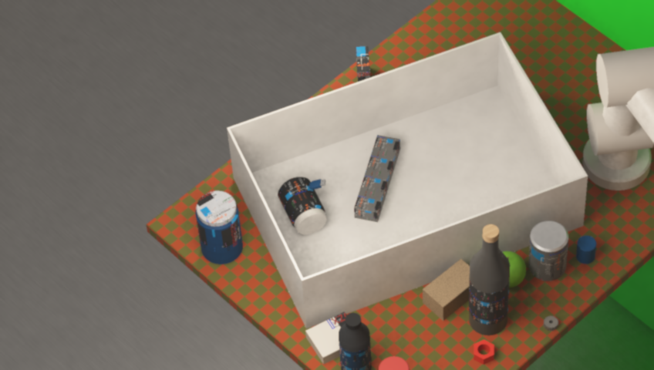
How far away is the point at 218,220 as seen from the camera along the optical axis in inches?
166.19

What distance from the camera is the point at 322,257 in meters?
4.332

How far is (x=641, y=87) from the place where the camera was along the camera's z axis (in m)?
4.103

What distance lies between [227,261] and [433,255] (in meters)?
0.420

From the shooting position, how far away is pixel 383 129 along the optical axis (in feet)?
14.813

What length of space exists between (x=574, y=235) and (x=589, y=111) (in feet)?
0.820

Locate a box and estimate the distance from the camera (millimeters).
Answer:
(377, 178), 4398 millimeters

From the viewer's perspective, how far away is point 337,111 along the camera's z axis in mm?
4418

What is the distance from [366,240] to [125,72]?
5.454ft

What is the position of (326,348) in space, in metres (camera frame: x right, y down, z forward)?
(-0.001, 0.316, 4.178)

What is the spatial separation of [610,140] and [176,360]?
4.797ft

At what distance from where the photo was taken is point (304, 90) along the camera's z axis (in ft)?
18.936

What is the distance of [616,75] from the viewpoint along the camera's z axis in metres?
4.096

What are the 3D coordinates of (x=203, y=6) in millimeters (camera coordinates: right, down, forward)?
(-340, -491, 5961)

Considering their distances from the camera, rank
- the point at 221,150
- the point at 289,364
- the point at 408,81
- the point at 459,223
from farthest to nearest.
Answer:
the point at 221,150
the point at 289,364
the point at 408,81
the point at 459,223

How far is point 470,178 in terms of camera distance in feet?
14.536

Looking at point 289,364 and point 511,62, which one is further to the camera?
point 289,364

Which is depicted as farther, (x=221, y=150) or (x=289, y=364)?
(x=221, y=150)
